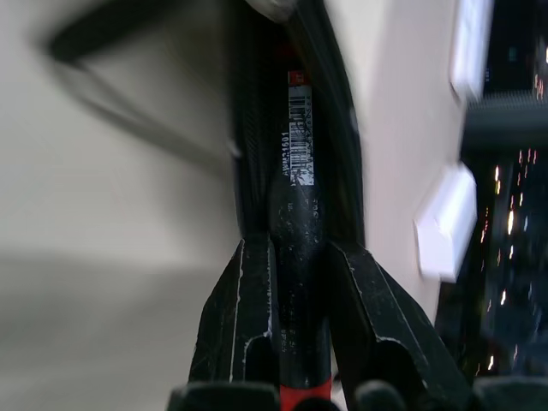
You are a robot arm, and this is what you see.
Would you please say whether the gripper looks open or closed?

Closed around an object

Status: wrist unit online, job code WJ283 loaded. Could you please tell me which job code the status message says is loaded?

The loaded job code is WJ283.

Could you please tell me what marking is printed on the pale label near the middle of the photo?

A barcode

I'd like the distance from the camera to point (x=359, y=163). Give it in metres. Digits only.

0.098

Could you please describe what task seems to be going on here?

The gripper seems to be picking up or holding a dark, pen-like object.

